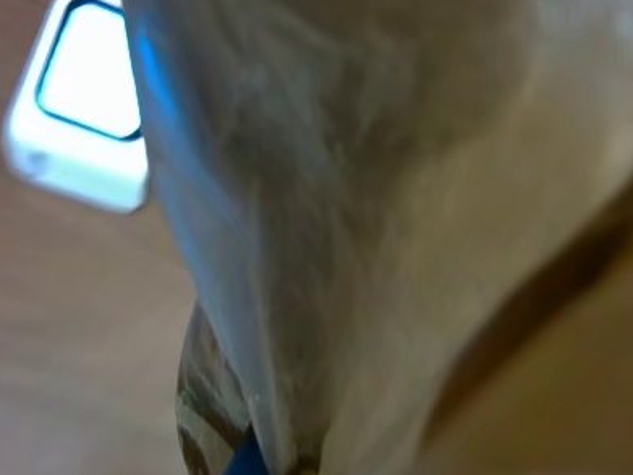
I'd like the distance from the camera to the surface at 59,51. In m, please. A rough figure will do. 0.35 metres
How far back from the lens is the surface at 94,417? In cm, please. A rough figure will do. 35 centimetres
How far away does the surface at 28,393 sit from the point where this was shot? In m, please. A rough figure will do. 0.34 metres
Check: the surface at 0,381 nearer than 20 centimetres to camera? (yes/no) no
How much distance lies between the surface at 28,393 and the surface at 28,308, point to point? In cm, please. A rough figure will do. 6 centimetres
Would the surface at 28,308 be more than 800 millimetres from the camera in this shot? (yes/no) no
